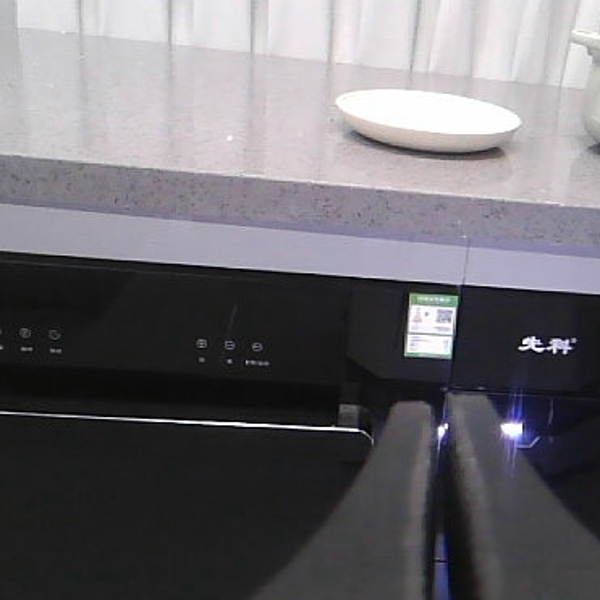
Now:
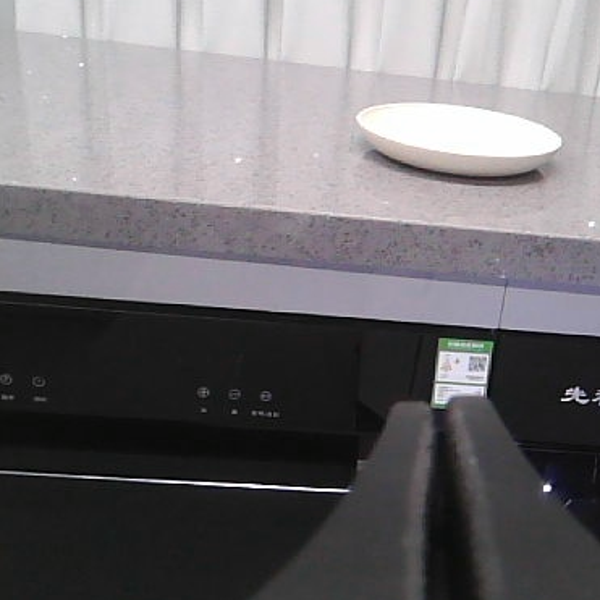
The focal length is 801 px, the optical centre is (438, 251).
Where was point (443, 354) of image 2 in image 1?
[414, 308]
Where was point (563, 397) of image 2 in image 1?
[521, 345]
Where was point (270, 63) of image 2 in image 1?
[257, 56]
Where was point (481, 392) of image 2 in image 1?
[448, 342]
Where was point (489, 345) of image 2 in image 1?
[454, 299]
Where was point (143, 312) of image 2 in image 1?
[147, 271]
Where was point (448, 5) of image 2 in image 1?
[423, 3]
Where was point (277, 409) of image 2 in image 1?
[267, 359]
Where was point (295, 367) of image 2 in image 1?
[282, 321]
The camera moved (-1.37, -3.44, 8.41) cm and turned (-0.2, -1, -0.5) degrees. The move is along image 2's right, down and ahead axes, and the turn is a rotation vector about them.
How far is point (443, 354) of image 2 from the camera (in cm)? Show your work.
Match in image 1: (414, 308)
Lens distortion: small
With the camera's turn undone = (414, 308) rotated by (0.2, 1, 0.5) degrees = (428, 305)
Shift in y = 305 - 354 = -49 px
Pixels from centre = 305 - 251 = 54 px
Depth = (focal length · move down - pixels from centre · move ahead) / shift = (801 · (-3.44) - 54 · 8.41) / (-49) = (-2755.44 - 454.14) / (-49) = -3209.58 / (-49) = 65.5 cm
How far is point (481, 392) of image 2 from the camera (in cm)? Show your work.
Match in image 1: (448, 342)
Lens distortion: small
With the camera's turn undone = (448, 342) rotated by (0.2, 1, 0.5) degrees = (461, 339)
Shift in y = 339 - 392 = -53 px
Pixels from centre = 339 - 251 = 88 px
Depth = (focal length · move down - pixels from centre · move ahead) / shift = (801 · (-3.44) - 88 · 8.41) / (-53) = (-2755.44 - 740.08) / (-53) = -3495.52 / (-53) = 66.0 cm
